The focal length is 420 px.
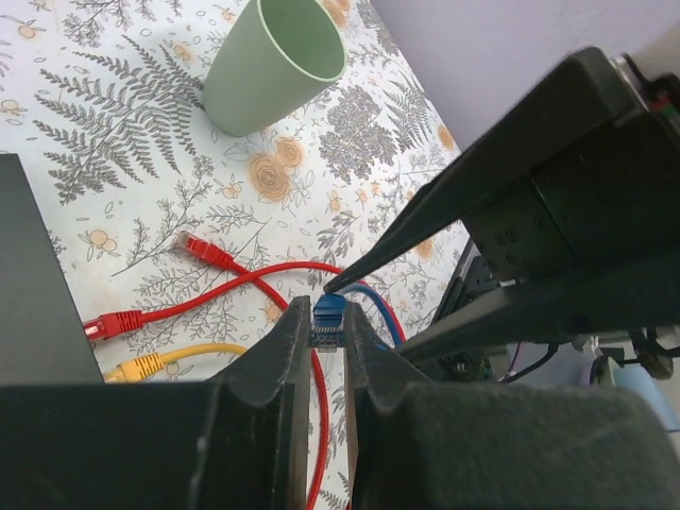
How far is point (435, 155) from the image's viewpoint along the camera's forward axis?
1.946 ft

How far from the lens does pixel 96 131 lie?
0.273 meters

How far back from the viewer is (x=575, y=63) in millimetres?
112

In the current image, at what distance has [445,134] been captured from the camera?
635 mm

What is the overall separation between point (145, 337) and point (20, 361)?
7.4cm

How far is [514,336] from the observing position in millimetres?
145

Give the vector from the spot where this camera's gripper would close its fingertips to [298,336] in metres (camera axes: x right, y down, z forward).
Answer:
(-0.007, 0.001, -0.044)

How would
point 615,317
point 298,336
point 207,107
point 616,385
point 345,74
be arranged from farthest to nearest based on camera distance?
point 616,385
point 345,74
point 207,107
point 615,317
point 298,336

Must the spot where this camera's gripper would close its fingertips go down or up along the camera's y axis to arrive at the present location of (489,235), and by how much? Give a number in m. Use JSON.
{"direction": "up", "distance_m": 0.028}

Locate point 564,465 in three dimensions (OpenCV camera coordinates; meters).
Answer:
(0.017, 0.015, 0.030)

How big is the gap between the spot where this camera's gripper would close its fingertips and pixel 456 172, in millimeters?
66

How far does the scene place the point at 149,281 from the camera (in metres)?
0.270

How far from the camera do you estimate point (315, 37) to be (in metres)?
0.317

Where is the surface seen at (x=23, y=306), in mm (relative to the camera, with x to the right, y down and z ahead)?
(-148, 23, 197)

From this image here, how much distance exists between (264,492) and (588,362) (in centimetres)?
83.2

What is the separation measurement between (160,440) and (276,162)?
0.363m

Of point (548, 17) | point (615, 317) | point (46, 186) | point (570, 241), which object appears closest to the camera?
point (615, 317)

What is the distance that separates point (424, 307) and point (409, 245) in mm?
329

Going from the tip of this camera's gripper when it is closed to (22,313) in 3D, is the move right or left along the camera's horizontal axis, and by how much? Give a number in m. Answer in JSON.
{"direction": "left", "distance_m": 0.146}

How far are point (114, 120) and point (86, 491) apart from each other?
0.308m

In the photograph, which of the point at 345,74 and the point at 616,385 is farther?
the point at 616,385

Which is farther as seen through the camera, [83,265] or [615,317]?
[83,265]

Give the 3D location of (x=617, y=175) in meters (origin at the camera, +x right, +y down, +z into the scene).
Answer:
(0.088, -0.025, 0.126)

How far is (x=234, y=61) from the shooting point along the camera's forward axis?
28.5 cm

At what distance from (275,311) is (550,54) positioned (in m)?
0.533

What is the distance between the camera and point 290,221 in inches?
14.53

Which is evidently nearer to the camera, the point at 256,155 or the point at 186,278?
the point at 186,278
